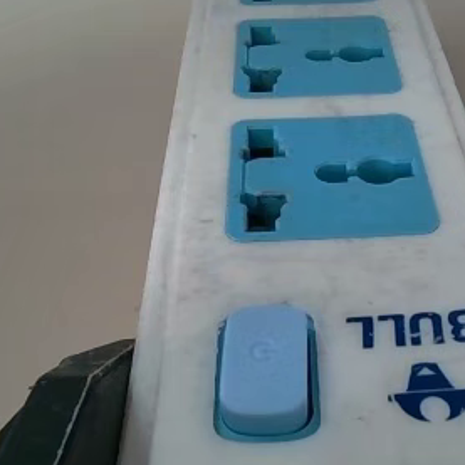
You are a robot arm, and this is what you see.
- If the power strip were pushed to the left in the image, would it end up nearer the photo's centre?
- yes
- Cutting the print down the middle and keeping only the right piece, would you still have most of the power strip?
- yes
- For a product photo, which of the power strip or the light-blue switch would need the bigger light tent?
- the power strip
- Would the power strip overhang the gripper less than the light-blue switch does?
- no
